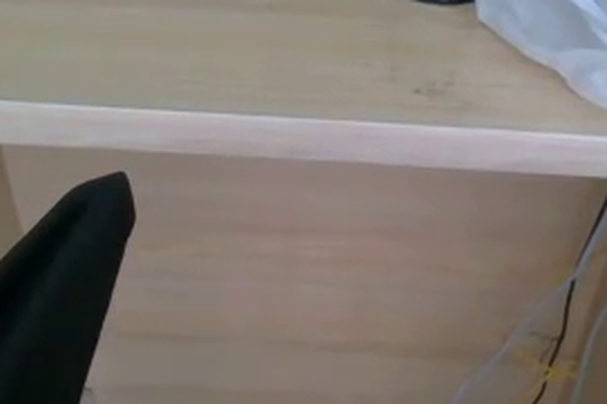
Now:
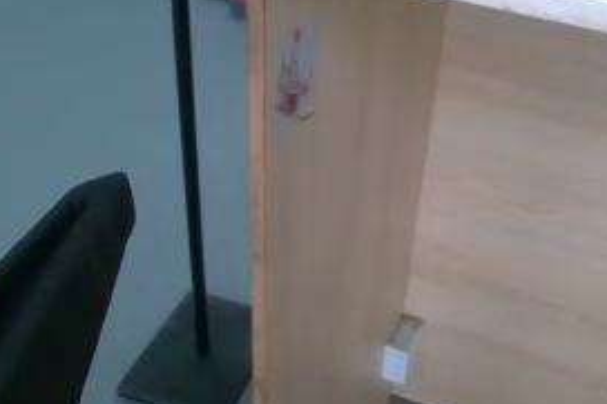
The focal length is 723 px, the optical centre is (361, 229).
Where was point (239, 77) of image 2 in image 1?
out of view
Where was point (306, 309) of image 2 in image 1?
out of view
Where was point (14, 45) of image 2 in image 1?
out of view
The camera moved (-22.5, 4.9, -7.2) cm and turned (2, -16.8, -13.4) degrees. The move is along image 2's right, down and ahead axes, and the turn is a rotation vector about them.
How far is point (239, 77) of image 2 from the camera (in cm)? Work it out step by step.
Match in image 1: out of view, so can't triangulate
Depth by eye ≈ 220.3 cm
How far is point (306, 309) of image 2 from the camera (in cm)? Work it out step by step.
Match in image 1: out of view, so can't triangulate
Depth by eye ≈ 78.1 cm
